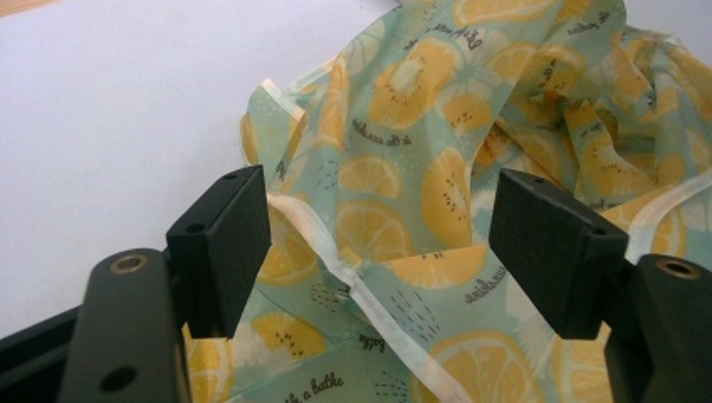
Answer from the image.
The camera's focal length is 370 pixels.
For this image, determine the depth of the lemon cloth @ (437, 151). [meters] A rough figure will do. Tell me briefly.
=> The depth is 0.16 metres.
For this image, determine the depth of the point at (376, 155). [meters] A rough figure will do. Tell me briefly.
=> The depth is 0.17 metres.
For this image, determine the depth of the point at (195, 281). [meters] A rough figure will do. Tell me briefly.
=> The depth is 0.07 metres.
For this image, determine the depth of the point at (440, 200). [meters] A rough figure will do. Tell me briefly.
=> The depth is 0.16 metres.
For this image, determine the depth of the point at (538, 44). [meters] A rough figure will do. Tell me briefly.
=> The depth is 0.16 metres.
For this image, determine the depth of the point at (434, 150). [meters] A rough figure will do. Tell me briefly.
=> The depth is 0.16 metres.
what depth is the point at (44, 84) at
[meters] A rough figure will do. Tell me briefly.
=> Somewhere near 0.24 metres.
